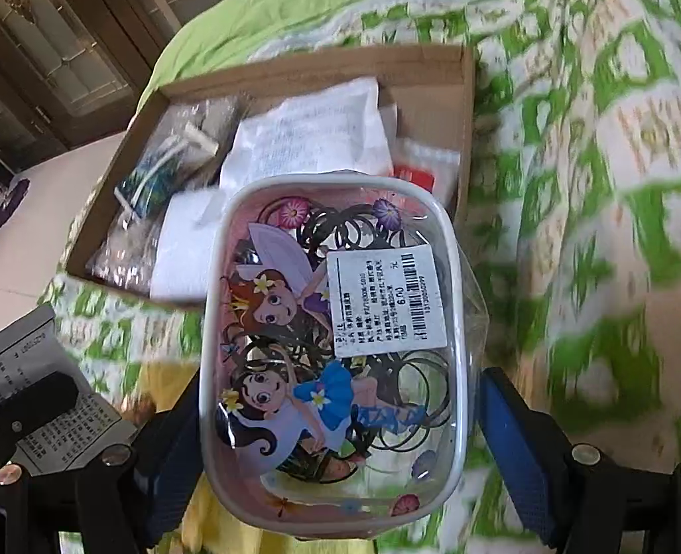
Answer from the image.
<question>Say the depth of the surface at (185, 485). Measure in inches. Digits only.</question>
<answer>3.2</answer>
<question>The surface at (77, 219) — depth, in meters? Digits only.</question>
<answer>0.352</answer>
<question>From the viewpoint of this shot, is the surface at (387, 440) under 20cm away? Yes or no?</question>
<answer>Yes.</answer>
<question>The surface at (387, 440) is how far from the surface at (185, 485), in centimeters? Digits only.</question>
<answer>5.2</answer>
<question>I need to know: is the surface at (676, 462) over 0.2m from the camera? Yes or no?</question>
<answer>No.</answer>
